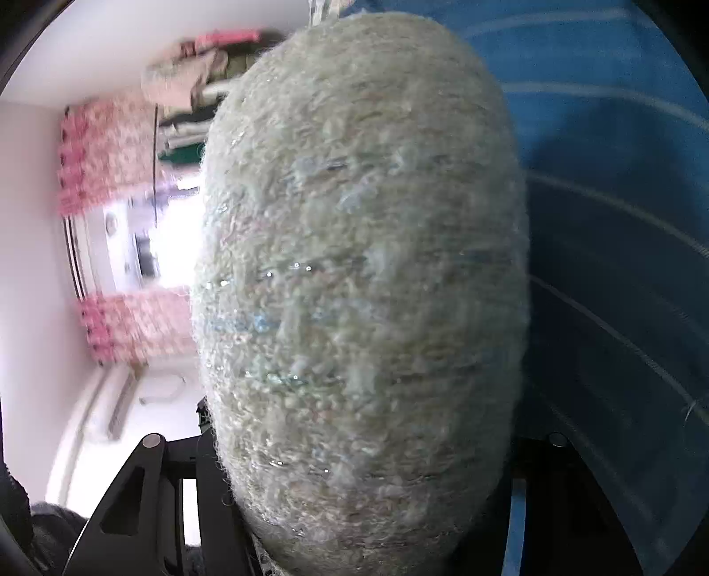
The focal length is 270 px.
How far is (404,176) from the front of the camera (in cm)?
4.4

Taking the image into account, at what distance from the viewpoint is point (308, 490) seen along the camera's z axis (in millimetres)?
47

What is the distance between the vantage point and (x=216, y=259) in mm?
53

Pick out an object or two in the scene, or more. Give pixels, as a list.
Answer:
- bedsheet (621, 222)

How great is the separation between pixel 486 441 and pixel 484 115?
0.241 feet

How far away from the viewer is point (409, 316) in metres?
0.046

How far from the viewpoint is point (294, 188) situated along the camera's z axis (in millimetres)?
46

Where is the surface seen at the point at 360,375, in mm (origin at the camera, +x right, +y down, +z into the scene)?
(1, 13, 46)

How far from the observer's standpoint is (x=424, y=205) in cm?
4.4

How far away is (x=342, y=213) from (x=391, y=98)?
0.087ft

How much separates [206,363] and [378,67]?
7.6 centimetres

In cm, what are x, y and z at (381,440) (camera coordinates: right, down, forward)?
(0.6, 2.6, 4.6)

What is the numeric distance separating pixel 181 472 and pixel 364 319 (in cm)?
9.1

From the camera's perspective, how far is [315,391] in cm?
4.7

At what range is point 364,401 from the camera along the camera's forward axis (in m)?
0.046
